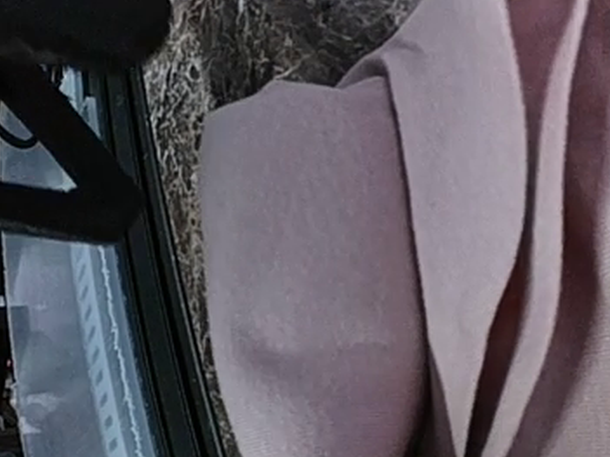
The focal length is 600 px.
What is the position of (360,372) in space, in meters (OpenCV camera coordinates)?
(0.008, 0.020, 0.081)

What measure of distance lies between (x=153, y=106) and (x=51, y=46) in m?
0.135

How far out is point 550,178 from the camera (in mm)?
72

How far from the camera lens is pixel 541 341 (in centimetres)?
7.2

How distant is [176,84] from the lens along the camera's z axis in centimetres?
19.0

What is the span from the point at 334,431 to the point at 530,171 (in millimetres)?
44

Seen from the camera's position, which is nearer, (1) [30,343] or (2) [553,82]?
(2) [553,82]

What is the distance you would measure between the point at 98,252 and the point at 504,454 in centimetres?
21.8

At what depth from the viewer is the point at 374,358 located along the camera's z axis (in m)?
0.081

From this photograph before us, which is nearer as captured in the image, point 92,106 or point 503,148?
point 503,148

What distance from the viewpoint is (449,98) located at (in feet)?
0.279

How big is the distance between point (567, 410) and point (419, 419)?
0.022 m

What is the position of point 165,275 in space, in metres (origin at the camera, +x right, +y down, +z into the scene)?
(-0.048, 0.016, 0.200)

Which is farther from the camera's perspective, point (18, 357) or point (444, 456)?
point (18, 357)

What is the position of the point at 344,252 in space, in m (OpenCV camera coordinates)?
(0.006, 0.004, 0.088)

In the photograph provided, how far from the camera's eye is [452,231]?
82 mm

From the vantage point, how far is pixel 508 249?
0.241 feet

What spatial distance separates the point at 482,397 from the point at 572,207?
0.029 meters

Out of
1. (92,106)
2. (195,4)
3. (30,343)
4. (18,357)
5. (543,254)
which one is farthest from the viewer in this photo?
(18,357)

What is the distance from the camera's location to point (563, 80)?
0.071 metres

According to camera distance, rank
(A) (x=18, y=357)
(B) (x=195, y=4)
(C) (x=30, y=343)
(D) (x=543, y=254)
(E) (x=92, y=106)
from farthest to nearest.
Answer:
1. (A) (x=18, y=357)
2. (C) (x=30, y=343)
3. (E) (x=92, y=106)
4. (B) (x=195, y=4)
5. (D) (x=543, y=254)

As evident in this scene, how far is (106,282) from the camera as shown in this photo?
240 millimetres

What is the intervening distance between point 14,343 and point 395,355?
61.0 centimetres
